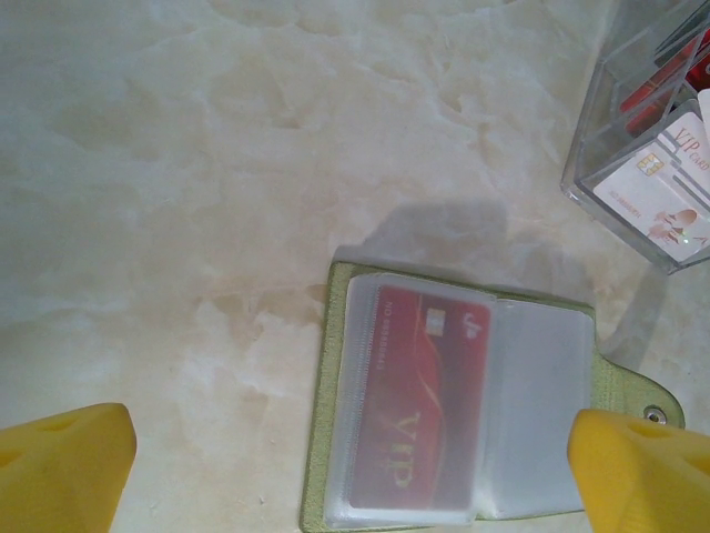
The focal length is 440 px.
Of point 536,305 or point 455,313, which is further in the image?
point 536,305

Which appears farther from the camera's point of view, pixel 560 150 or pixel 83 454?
pixel 560 150

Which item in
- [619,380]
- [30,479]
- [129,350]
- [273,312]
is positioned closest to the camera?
[30,479]

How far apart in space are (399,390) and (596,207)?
0.161 meters

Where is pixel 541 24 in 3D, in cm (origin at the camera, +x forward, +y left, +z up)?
(24.4, -11.0, 13.8)

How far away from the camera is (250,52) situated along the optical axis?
0.565ft

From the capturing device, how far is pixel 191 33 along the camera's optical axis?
0.164 meters

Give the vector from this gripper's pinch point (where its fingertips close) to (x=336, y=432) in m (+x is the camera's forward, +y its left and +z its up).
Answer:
(0.077, 0.005, -0.029)

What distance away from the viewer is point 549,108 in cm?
24.1

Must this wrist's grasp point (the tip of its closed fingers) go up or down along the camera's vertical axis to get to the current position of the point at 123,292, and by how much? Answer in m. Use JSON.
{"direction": "up", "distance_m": 0.027}

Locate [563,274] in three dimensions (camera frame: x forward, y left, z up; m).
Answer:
(0.234, -0.116, -0.003)

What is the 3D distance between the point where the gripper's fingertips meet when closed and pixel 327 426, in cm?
8.3

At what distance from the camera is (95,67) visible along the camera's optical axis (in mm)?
149

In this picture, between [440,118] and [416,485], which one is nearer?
[416,485]

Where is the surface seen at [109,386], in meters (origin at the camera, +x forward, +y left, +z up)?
(0.143, 0.079, -0.039)

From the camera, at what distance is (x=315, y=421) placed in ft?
0.557

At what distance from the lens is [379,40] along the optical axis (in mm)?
198

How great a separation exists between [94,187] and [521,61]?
21.8 cm

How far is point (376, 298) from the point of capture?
0.578 feet

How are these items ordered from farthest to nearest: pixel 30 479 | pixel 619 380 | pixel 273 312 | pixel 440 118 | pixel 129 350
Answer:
pixel 619 380
pixel 440 118
pixel 273 312
pixel 129 350
pixel 30 479

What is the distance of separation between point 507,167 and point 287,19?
12.7cm

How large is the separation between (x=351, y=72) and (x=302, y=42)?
0.94 inches

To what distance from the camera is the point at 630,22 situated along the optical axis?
0.279 metres

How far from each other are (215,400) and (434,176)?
0.444 ft

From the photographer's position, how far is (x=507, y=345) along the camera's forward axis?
200 mm

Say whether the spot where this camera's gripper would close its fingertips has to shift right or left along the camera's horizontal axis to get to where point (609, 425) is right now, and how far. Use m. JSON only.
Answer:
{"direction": "right", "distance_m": 0.049}

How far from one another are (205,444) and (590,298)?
0.211 m
